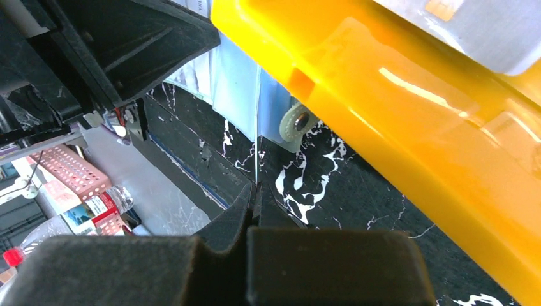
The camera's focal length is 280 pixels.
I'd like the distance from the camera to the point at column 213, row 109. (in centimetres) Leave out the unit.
21.8
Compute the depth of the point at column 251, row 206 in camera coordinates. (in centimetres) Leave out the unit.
10.7
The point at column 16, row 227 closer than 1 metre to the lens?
no
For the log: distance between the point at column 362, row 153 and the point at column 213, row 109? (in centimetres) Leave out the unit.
17.0
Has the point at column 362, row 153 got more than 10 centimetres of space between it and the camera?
no
